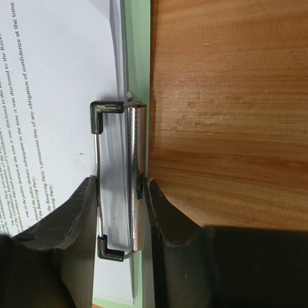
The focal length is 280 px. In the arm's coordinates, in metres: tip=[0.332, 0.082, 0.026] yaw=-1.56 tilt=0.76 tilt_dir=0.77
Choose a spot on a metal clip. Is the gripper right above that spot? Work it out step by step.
Metal clip: pixel (121, 147)
Going straight down, the gripper lands at: (116, 184)
Error right in the image ≈ 0.005 m
Error up in the image ≈ 0.023 m
Image right, in the arm's axes = (cos(yaw), sin(yaw)) = (cos(-1.56), sin(-1.56)) = (0.011, -1.000)
Image up, in the arm's axes = (-sin(yaw), cos(yaw)) = (1.000, 0.011)
Move = error right * image right + error up * image up = 0.005 * (0.011, -1.000) + 0.023 * (1.000, 0.011) = (0.023, -0.005) m
Goal = tip + move = (0.332, 0.082) + (0.023, -0.005) = (0.355, 0.077) m
Length of the move = sqrt(0.023^2 + (-0.005)^2) = 0.024 m
Lined up (within 0.02 m)? 0.024 >= 0.02, so no
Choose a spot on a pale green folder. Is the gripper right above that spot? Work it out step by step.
Pale green folder: pixel (137, 51)
Going straight down, the gripper lands at: (116, 184)
Error right in the image ≈ 0.009 m
Error up in the image ≈ 0.068 m
Image right, in the arm's axes = (cos(yaw), sin(yaw)) = (cos(-1.56), sin(-1.56)) = (0.011, -1.000)
Image up, in the arm's axes = (-sin(yaw), cos(yaw)) = (1.000, 0.011)
Move = error right * image right + error up * image up = 0.009 * (0.011, -1.000) + 0.068 * (1.000, 0.011) = (0.068, -0.008) m
Goal = tip + move = (0.332, 0.082) + (0.068, -0.008) = (0.400, 0.074) m
Length of the move = sqrt(0.068^2 + (-0.008)^2) = 0.068 m
Lined up (within 0.02 m)? 0.068 >= 0.02, so no
